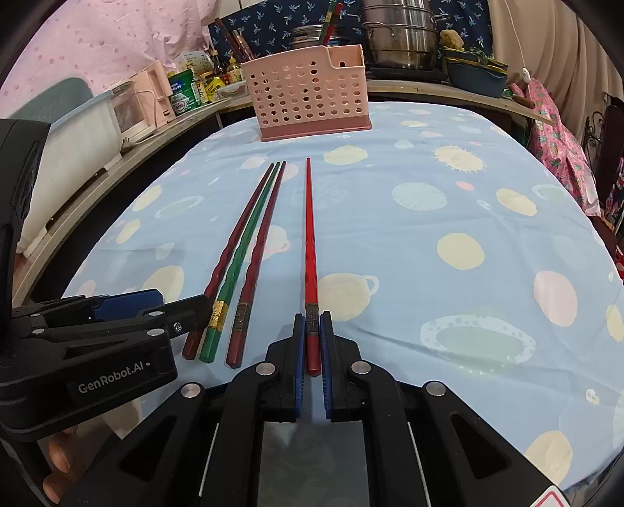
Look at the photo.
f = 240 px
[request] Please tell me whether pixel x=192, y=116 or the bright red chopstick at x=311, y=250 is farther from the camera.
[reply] Looks like pixel x=192, y=116.
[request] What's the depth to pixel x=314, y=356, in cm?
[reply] Looks like 10.9 centimeters.
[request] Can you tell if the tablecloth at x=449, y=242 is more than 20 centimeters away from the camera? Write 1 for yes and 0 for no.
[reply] 0
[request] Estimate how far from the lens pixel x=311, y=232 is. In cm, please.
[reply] Somewhere near 17.8 centimeters.
